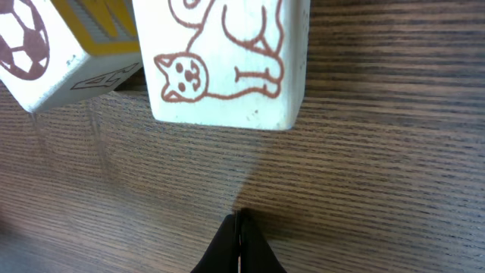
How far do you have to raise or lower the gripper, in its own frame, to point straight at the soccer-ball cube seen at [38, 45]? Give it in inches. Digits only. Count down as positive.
-2.6
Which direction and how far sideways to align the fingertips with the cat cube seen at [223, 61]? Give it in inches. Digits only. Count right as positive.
-0.1
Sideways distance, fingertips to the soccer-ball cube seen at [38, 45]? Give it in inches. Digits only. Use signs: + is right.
-1.8
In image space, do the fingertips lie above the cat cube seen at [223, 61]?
no
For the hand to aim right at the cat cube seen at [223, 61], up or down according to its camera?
up
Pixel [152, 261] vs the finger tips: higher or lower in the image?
lower
